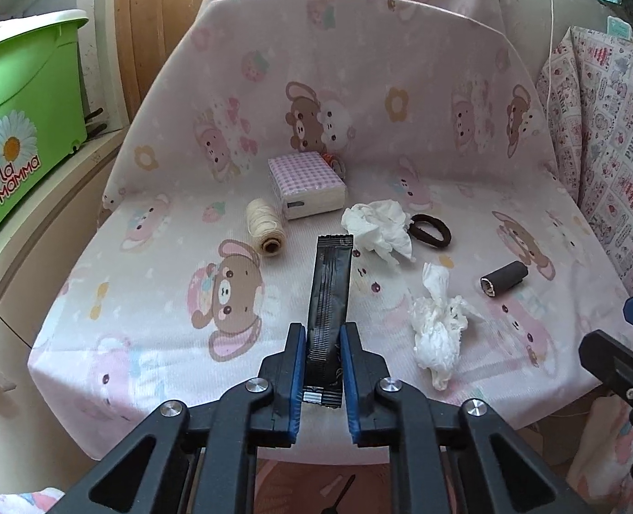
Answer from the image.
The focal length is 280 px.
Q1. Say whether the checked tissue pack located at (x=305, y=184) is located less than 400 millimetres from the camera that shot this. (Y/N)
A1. Y

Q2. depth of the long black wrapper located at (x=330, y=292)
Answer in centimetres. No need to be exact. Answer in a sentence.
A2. The camera is separated from the long black wrapper located at (x=330, y=292) by 14 centimetres.

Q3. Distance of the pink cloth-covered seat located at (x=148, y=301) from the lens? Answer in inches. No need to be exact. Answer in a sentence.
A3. The pink cloth-covered seat located at (x=148, y=301) is at a depth of 7 inches.

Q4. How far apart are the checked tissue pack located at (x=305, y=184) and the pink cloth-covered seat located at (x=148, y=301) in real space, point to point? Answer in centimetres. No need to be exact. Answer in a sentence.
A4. From the checked tissue pack located at (x=305, y=184) to the pink cloth-covered seat located at (x=148, y=301) it is 15 centimetres.

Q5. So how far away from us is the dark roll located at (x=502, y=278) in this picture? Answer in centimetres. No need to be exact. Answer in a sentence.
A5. From where the picture was taken, the dark roll located at (x=502, y=278) is about 17 centimetres away.

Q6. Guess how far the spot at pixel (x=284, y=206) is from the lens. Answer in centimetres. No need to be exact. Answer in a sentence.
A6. Looking through the camera, the spot at pixel (x=284, y=206) is about 22 centimetres away.

